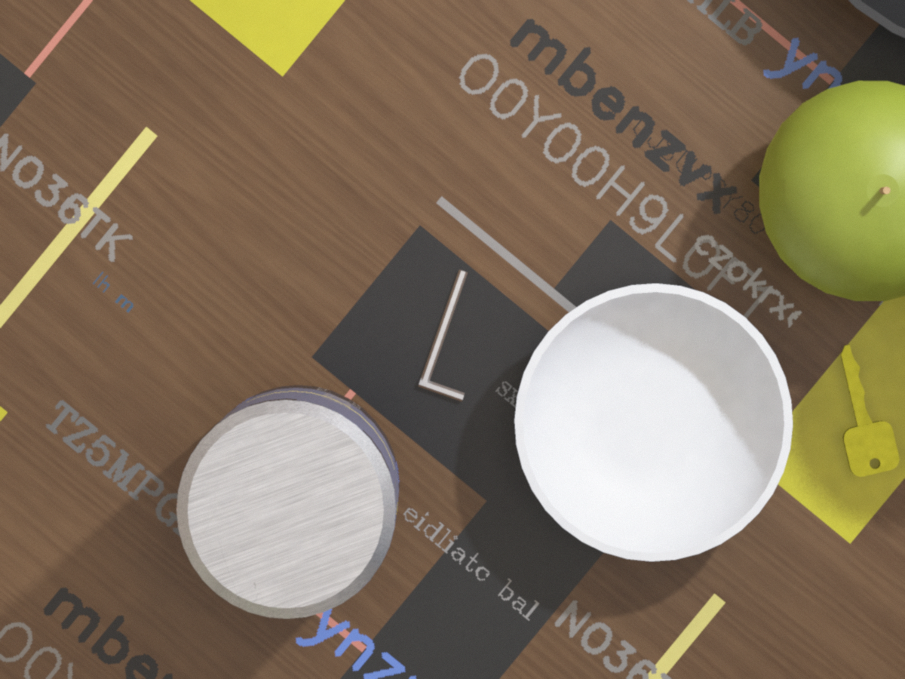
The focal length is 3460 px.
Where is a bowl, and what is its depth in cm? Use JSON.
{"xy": [653, 422], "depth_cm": 127.0}
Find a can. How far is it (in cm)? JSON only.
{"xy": [289, 502], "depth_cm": 116.5}
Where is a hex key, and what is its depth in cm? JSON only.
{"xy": [440, 341], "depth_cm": 127.0}
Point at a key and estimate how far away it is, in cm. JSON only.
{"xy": [866, 431], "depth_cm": 127.2}
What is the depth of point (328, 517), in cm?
116.5
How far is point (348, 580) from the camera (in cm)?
116.6
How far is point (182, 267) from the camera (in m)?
1.272
